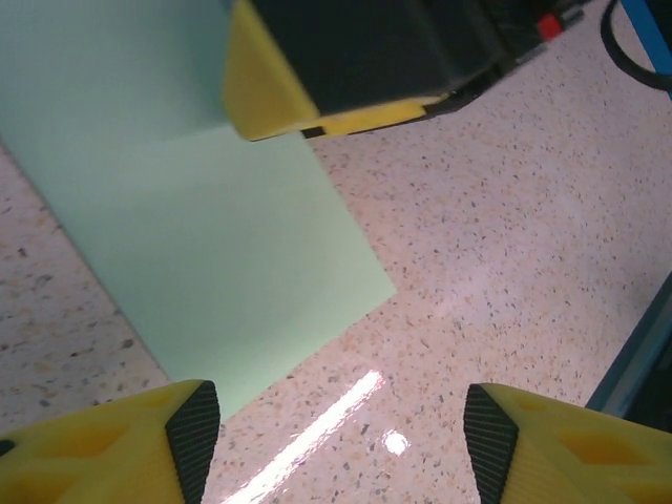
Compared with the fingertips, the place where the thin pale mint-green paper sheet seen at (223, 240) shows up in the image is higher.
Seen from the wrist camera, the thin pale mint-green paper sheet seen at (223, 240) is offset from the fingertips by 5.2cm left.
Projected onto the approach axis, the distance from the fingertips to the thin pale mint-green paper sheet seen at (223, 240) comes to 9.3cm.
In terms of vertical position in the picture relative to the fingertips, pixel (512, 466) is further down.
